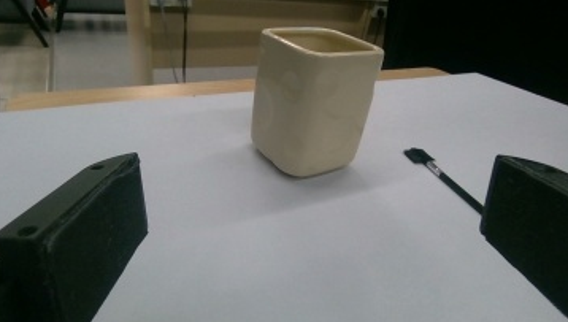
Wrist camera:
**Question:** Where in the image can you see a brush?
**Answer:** (441, 175)

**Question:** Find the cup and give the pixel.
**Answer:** (314, 97)

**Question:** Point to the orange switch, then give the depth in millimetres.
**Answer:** Not in frame.

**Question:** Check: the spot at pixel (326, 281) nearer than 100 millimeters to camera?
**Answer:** No.

